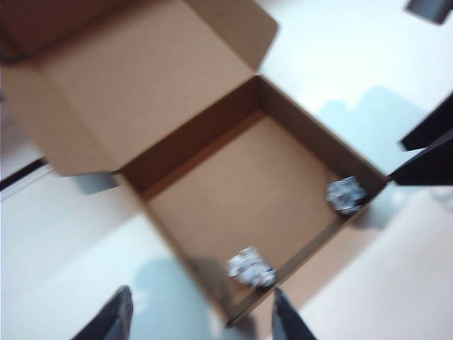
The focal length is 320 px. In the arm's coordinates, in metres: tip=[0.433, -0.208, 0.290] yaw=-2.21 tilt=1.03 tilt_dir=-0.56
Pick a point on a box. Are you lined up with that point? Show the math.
Box: at (150, 95)
Spot straight below the gripper: (254, 339)
Error right in the image ≈ -0.109 m
Error up in the image ≈ 0.238 m
Image right, in the arm's axes = (cos(yaw), sin(yaw)) = (cos(-2.21), sin(-2.21)) = (-0.597, -0.803)
Image up, in the arm's axes = (-sin(yaw), cos(yaw)) = (0.803, -0.597)
Move = error right · image right + error up · image up = -0.109 · (-0.597, -0.803) + 0.238 · (0.803, -0.597) = (0.256, -0.055) m
New position = tip + move = (0.433, -0.208) + (0.256, -0.055) = (0.689, -0.263) m
Distance to move = √(0.256² + (-0.055)²) = 0.262 m
Lined up (within 0.02 m)? 0.262 ≥ 0.02, so no
